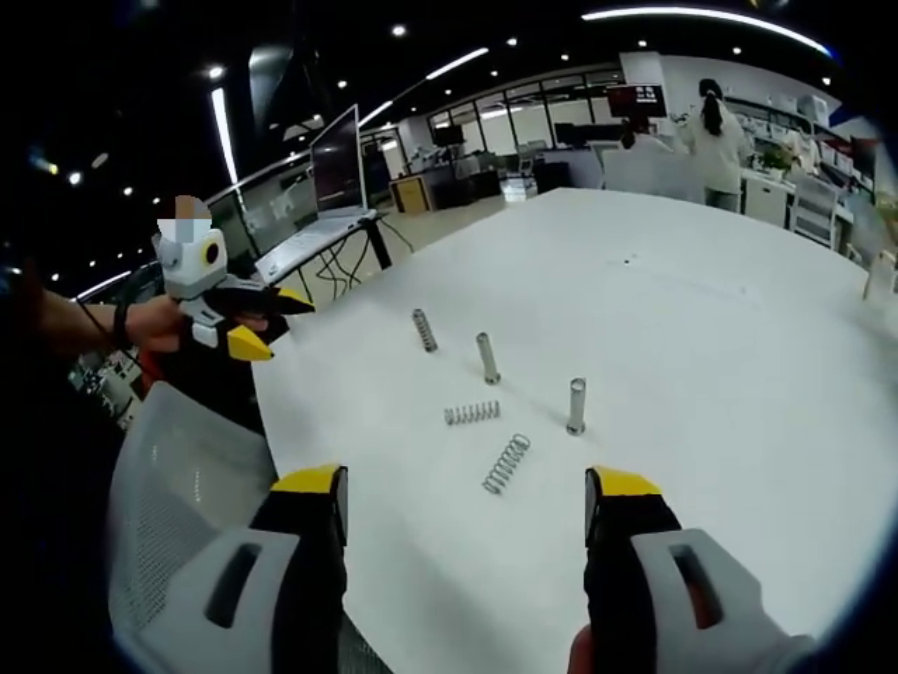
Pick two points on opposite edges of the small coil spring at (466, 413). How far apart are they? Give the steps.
Physical size: about 5.5 cm
Opposite edges: (445, 417), (500, 408)
Size in the image = sqrt((500 - 445)^2 + (417 - 408)^2) = 56 px
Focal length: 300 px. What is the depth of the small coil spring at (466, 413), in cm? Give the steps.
Depth = focal length * physical size / size in the image = 300 * 5.5 / 56 = 29.5 cm
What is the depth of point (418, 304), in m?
0.497
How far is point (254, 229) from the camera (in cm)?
443.9
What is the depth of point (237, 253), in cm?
437.4
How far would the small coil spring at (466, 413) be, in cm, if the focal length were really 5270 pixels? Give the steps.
Depth = focal length * physical size / size in the image = 5270 * 5.5 / 56 = 517.6 cm
